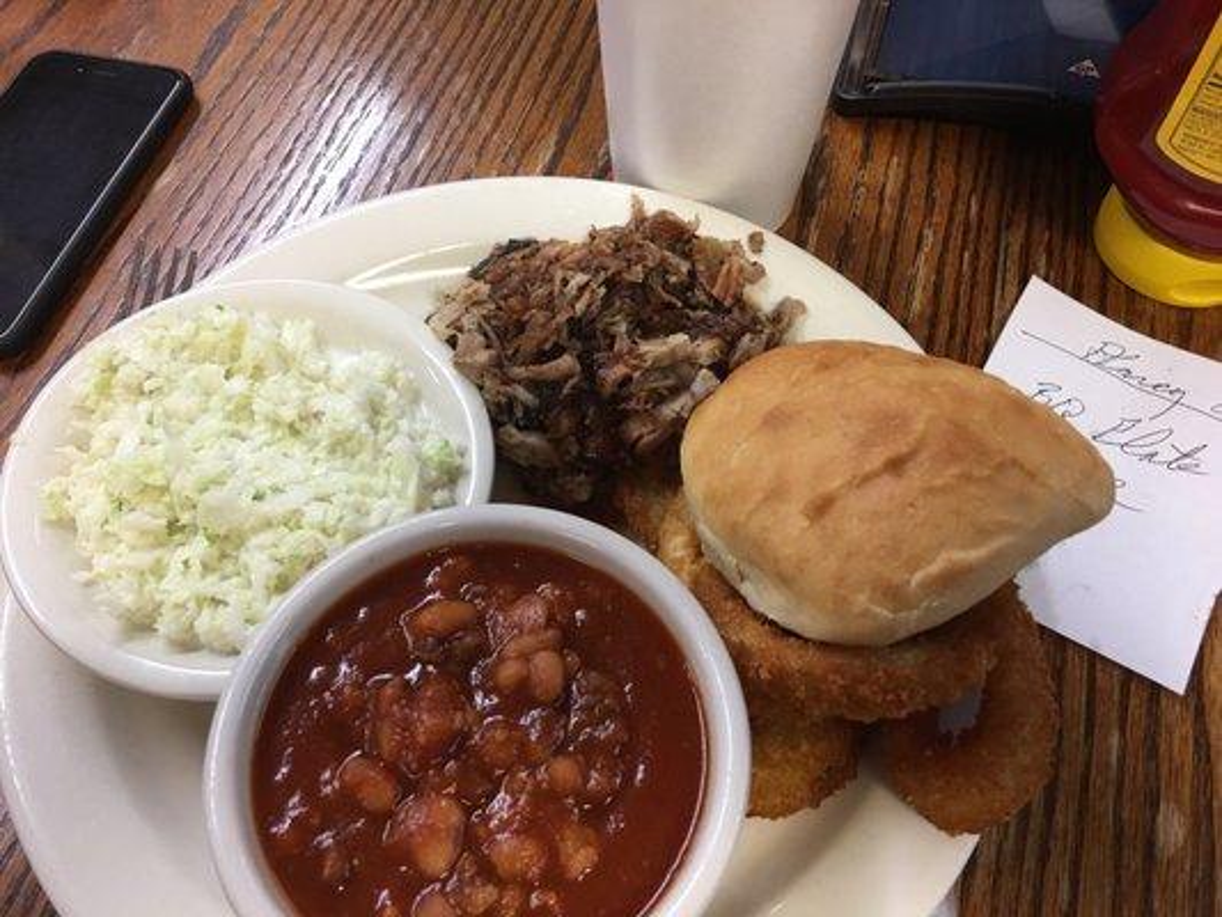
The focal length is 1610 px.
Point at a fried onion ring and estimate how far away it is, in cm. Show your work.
Location: (831, 663)
Opposite edges: (659, 555), (966, 693)
Size in the image = √((966 − 659)² + (693 − 555)²) = 337 px
Actual size ≈ 8.0 cm
Depth = focal length × actual size ÷ size in the image = 1610 × 8.0 ÷ 337 = 38.2 cm
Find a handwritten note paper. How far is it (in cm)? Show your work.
Location: (1154, 471)
Opposite edges: (1090, 310), (1168, 686)
Size in the image = √((1168 − 1090)² + (686 − 310)²) = 384 px
Actual size ≈ 11.0 cm
Depth = focal length × actual size ÷ size in the image = 1610 × 11.0 ÷ 384 = 46.1 cm
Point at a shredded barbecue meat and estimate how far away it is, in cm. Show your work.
Location: (604, 342)
Opposite edges: (484, 393), (760, 278)
Size in the image = √((760 − 484)² + (393 − 278)²) = 299 px
Actual size ≈ 8.1 cm
Depth = focal length × actual size ÷ size in the image = 1610 × 8.1 ÷ 299 = 43.6 cm
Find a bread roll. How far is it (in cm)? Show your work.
Location: (879, 489)
Opposite edges: (686, 484), (1113, 489)
Size in the image = √((1113 − 686)² + (489 − 484)²) = 427 px
Actual size ≈ 9.9 cm
Depth = focal length × actual size ÷ size in the image = 1610 × 9.9 ÷ 427 = 37.3 cm
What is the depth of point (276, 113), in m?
0.557
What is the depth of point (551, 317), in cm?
43.6
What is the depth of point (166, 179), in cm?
53.9
